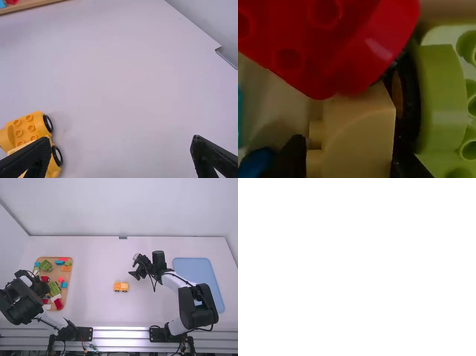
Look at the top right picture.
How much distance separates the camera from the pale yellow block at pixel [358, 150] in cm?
7
